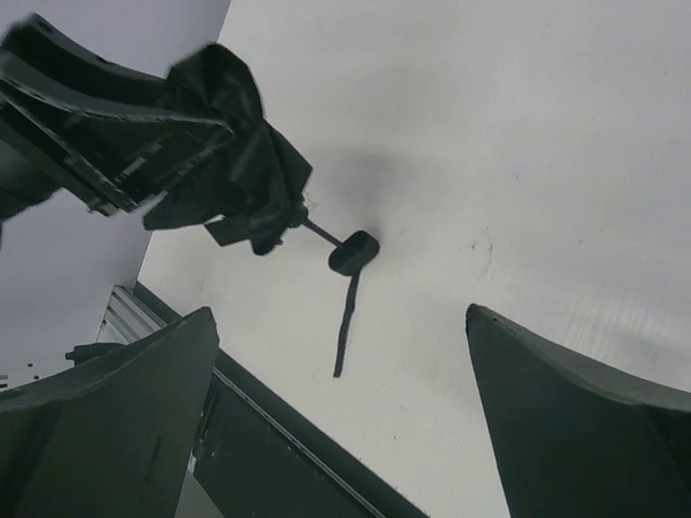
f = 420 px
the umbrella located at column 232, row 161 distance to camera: 275 millimeters.
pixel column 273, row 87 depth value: 613 millimeters.
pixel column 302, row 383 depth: 473 millimeters.
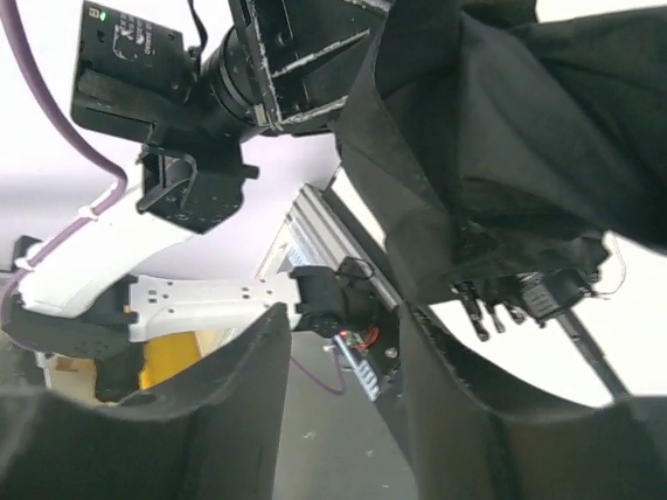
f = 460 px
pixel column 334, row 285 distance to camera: 596 millimeters.
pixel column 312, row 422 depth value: 750 millimeters.
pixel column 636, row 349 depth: 407 millimeters.
